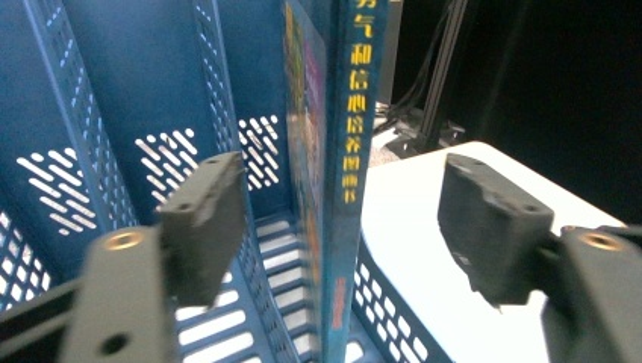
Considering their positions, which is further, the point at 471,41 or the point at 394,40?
the point at 394,40

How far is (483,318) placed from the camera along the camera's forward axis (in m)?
0.32

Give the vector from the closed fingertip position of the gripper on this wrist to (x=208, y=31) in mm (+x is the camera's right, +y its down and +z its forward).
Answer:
(-83, -100, 101)

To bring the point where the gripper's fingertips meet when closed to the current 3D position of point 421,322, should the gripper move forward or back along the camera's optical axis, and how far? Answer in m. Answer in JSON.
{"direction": "forward", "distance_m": 0.103}

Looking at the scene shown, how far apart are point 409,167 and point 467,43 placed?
1.18m

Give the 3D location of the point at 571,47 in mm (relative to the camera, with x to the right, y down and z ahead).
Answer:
(864, -463, 1124)

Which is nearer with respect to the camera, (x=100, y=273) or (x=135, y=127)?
(x=100, y=273)

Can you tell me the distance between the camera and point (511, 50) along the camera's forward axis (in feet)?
4.38

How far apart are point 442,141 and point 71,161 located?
72.81 inches

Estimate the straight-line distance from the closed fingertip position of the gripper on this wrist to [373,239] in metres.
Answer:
0.30

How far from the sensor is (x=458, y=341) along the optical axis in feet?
0.99

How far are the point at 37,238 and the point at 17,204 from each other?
0.04m

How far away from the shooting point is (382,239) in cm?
40.0

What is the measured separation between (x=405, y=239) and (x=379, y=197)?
8.5 centimetres

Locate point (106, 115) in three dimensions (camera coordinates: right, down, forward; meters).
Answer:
(-0.172, -0.053, 0.262)

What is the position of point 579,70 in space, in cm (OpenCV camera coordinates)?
(88.7, -38.3, 111.9)

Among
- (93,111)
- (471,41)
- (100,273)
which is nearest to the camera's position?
(100,273)

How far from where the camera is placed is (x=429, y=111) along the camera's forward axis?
163.9cm

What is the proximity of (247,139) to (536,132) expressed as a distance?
1.39 meters

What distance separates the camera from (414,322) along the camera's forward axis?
0.22 meters

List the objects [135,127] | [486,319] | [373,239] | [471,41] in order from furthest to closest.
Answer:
1. [471,41]
2. [373,239]
3. [486,319]
4. [135,127]

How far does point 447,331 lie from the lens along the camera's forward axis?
1.008 ft

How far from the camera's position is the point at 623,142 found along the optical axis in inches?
41.60

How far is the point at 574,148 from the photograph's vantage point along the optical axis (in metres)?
1.21

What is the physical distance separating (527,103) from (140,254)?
1581 mm

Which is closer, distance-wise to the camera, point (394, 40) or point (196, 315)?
point (196, 315)

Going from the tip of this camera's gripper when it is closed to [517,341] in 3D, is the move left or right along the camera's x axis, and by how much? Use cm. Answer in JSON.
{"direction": "right", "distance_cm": 17.3}
